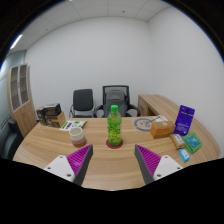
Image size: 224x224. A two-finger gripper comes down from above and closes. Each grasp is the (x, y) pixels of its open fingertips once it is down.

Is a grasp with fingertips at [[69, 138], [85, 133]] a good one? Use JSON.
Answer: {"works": true}

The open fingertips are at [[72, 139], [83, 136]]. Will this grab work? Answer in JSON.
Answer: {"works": false, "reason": "too_narrow"}

